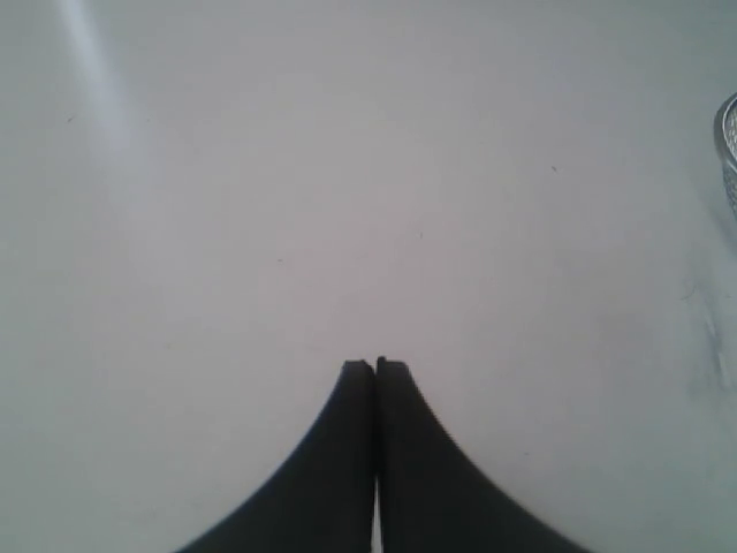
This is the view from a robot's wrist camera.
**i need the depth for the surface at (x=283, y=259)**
325 millimetres

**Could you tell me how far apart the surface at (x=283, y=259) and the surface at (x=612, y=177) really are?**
233 millimetres

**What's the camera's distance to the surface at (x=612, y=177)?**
392 millimetres

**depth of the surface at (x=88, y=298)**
300 millimetres

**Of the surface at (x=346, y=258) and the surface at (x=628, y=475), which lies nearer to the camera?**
the surface at (x=628, y=475)

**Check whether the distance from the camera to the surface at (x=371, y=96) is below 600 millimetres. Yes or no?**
yes

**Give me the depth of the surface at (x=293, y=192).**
371 millimetres

